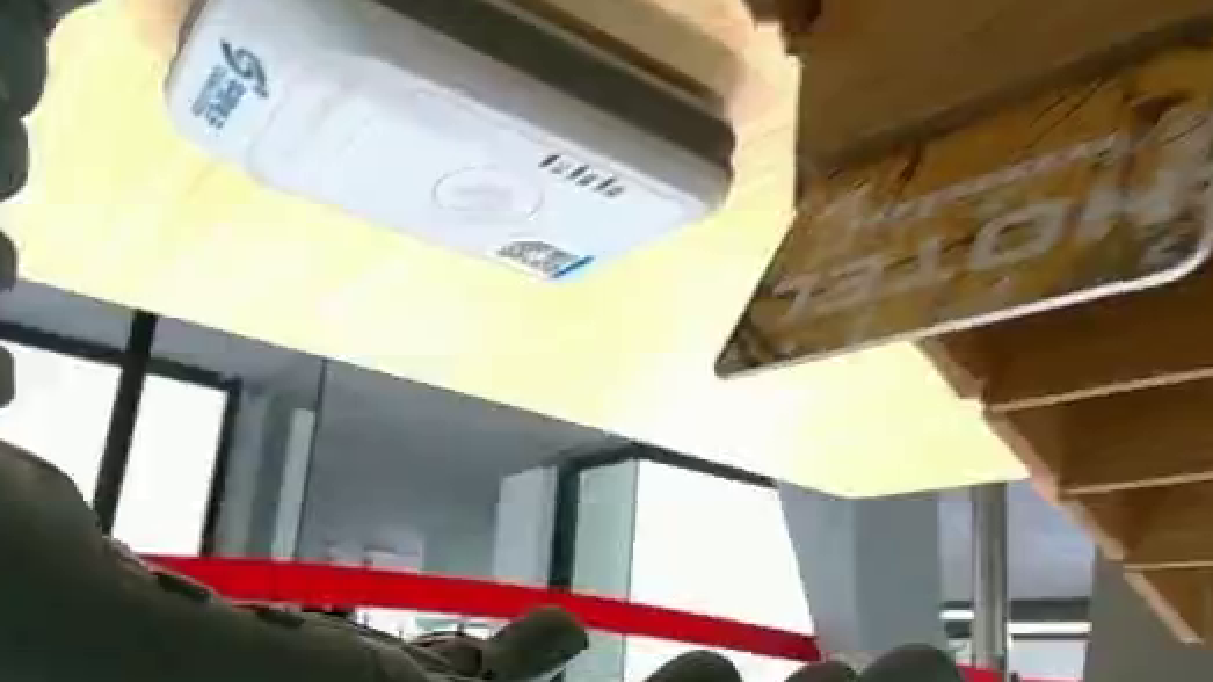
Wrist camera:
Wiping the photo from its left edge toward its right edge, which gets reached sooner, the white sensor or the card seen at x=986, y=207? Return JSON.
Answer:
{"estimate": "the white sensor"}
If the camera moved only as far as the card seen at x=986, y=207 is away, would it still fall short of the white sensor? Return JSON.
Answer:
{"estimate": "yes"}
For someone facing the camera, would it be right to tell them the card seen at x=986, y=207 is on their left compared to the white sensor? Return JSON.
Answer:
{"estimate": "yes"}
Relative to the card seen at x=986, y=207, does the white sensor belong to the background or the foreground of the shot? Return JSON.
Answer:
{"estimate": "the background"}
